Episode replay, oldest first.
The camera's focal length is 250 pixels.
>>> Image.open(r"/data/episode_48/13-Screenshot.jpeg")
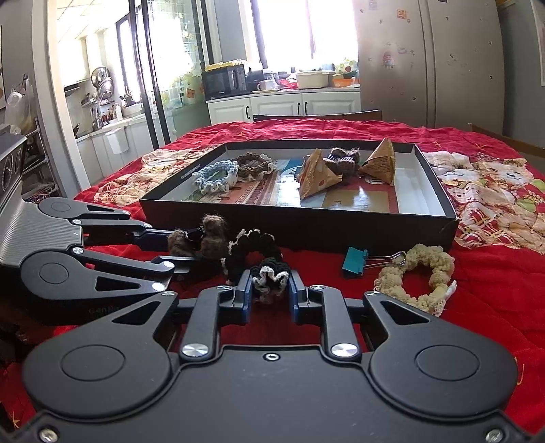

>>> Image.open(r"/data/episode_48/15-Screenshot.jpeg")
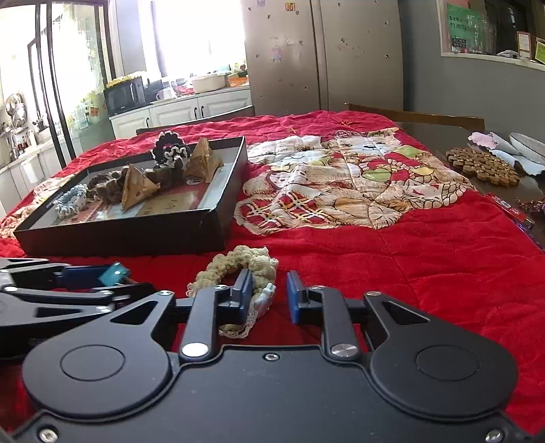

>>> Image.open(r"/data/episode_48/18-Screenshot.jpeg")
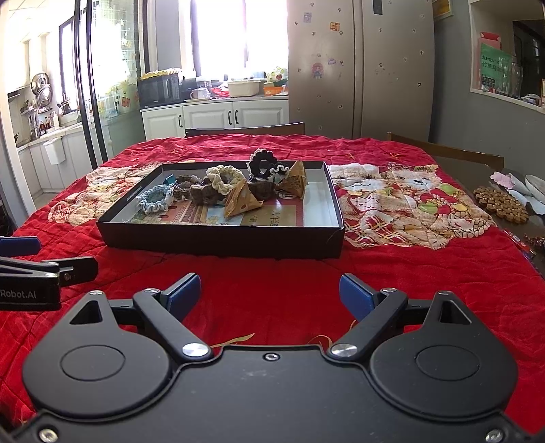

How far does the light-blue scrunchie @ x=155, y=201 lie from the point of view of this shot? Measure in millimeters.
Depth: 384 mm.

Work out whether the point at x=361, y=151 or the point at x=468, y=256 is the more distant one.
The point at x=361, y=151, it's more distant.

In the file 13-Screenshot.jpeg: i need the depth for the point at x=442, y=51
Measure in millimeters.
About 923 mm from the camera.

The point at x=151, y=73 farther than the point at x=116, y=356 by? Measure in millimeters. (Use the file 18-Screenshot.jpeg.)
1786 mm more distance.

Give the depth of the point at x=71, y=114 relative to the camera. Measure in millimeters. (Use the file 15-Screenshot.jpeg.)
Depth: 1516 mm.

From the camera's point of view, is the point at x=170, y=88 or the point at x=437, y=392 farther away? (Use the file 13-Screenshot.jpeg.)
The point at x=170, y=88 is the more distant one.

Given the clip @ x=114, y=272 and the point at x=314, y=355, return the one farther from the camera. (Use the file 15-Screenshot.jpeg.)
That would be the clip @ x=114, y=272.

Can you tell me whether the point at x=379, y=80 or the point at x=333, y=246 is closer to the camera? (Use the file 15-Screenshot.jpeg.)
The point at x=333, y=246, by the look of it.

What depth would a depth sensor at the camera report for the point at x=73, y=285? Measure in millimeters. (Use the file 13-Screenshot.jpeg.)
Close to 98 mm.

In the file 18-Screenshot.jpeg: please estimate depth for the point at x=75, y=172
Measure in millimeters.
Looks like 2241 mm.

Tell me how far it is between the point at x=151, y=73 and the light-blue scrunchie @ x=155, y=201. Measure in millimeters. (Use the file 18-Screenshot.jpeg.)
The distance is about 2102 mm.

